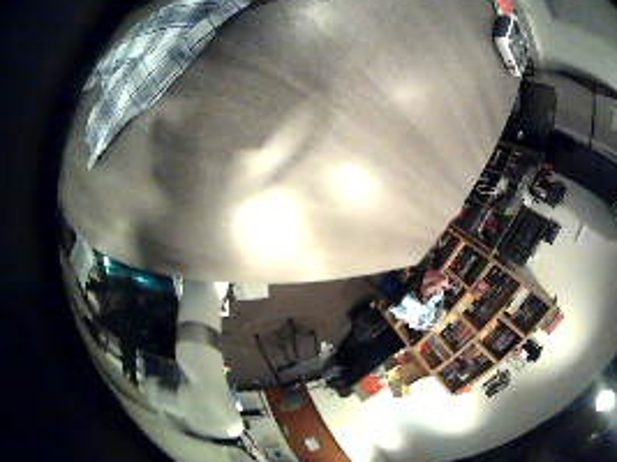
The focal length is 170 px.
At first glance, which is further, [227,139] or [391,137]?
[391,137]

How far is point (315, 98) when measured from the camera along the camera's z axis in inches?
7.05

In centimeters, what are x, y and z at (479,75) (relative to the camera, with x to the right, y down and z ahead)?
(33.8, -34.8, 15.2)

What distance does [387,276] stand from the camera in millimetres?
1816

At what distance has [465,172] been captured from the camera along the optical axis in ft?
1.00

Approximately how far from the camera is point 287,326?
1.82m

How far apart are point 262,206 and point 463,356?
2.28 metres

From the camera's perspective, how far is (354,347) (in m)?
2.22

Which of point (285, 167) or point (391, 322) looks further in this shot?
point (391, 322)

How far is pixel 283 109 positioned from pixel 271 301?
1.57 meters

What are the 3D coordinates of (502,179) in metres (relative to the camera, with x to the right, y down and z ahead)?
(1.826, -0.480, 0.914)

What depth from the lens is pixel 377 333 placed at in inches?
73.29

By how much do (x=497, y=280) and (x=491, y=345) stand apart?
694mm

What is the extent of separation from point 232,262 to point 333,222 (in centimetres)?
17.9

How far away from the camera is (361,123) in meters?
0.21

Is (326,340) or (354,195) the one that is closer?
(354,195)

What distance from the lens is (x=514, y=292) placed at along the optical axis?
32.92 inches

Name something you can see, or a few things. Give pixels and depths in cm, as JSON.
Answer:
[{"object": "pale wood-grain bench", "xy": [320, 130], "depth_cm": 20.4}]
